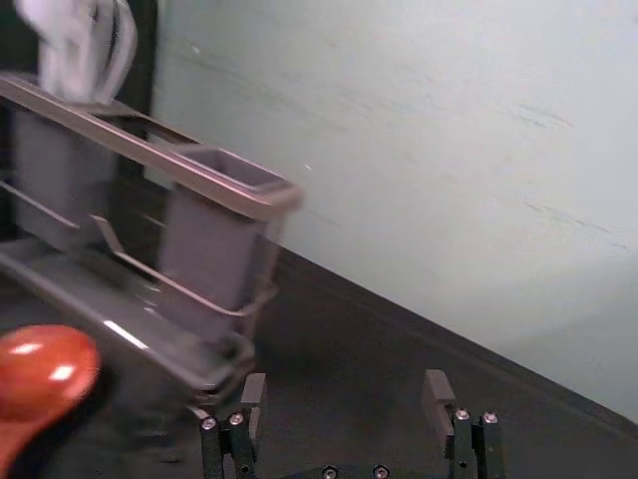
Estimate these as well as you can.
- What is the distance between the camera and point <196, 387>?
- About 0.274m from the camera.
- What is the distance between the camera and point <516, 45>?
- About 0.633m from the camera.
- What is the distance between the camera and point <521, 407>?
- About 0.408m from the camera.
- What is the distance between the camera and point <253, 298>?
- About 0.284m from the camera.
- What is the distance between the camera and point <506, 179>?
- About 0.697m from the camera.
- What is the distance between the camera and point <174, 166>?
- About 0.237m from the camera.
